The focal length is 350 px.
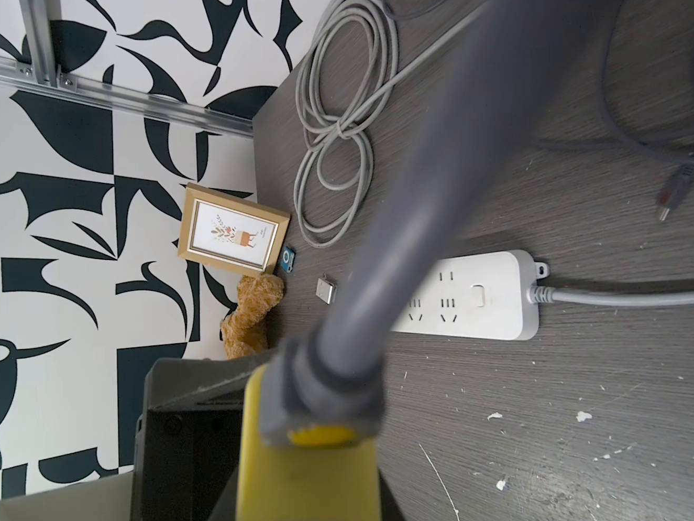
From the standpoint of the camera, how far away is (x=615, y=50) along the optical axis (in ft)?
0.962

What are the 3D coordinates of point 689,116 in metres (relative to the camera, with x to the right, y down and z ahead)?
(0.222, -0.087, 0.261)

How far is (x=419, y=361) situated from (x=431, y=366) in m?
0.017

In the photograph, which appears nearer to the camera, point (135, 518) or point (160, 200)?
point (135, 518)

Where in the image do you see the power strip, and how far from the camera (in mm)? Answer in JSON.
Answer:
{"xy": [477, 294], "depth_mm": 340}

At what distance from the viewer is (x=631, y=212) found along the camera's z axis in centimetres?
28.2

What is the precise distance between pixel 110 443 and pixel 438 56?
30.69 inches

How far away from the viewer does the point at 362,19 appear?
0.504 meters

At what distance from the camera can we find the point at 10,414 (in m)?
0.517

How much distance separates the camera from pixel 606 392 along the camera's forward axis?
0.945ft

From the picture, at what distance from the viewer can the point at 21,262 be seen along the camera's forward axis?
1.835ft

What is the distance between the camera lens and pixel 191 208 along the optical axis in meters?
0.621

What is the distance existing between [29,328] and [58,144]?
32.3 centimetres

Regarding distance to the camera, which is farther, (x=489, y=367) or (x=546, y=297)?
(x=489, y=367)

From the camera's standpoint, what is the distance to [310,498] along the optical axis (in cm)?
5.5

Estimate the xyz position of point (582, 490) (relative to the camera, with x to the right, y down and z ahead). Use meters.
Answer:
(0.189, 0.174, 0.298)

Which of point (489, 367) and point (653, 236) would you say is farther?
point (489, 367)

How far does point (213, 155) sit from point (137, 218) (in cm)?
22.7
